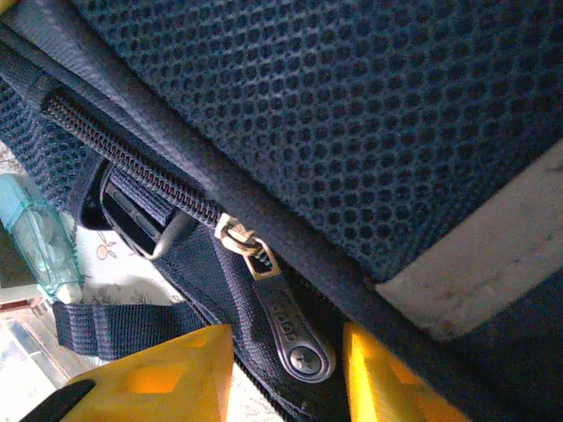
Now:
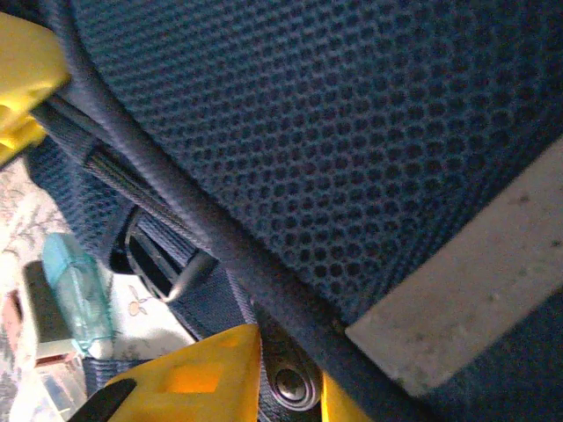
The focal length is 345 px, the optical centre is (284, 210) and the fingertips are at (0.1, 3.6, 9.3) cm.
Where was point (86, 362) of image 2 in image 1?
[55, 307]
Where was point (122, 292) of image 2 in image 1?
[89, 236]
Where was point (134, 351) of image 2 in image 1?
[105, 294]
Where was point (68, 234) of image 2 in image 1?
[22, 175]
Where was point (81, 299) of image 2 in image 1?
[43, 243]
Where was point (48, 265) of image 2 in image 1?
[3, 208]
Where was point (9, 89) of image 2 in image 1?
out of view
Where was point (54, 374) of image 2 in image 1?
[20, 319]
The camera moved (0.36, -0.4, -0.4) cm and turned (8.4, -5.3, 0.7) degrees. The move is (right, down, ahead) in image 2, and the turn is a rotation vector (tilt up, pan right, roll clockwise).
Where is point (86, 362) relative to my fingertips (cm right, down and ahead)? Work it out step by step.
In image 1: (55, 307)
Lens distortion: small
With the camera's turn undone = (55, 307) rotated by (-8.4, 5.3, -0.7) degrees = (89, 360)
Parallax in x = 89 - 86 = 3 px, too small to triangulate
Depth ≈ 18.8 cm
Right of the camera ≈ -10.9 cm
Down from the camera ≈ 8.4 cm
From the fingertips = (right, down, depth) - fingertips = (-10.9, 8.4, 18.8) - (0.1, 3.6, 9.3) = (-11.0, 4.8, 9.5) cm
Between the fingers? no
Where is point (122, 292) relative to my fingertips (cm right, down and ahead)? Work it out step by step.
In image 1: (89, 236)
Lens distortion: small
With the camera's turn undone = (89, 236) rotated by (-8.4, 5.3, -0.7) degrees = (126, 288)
Parallax in x = 126 - 122 = 4 px, too small to triangulate
Depth ≈ 19.7 cm
Right of the camera = (x - centre x) * depth / focal length = (122 - 284) * 19.7 / 345 = -9.3 cm
Down from the camera = (y - centre y) * depth / focal length = (292 - 210) * 19.7 / 345 = 4.7 cm
From the fingertips = (right, down, depth) - fingertips = (-9.3, 4.7, 19.7) - (0.1, 3.6, 9.3) = (-9.4, 1.1, 10.4) cm
Between the fingers? no
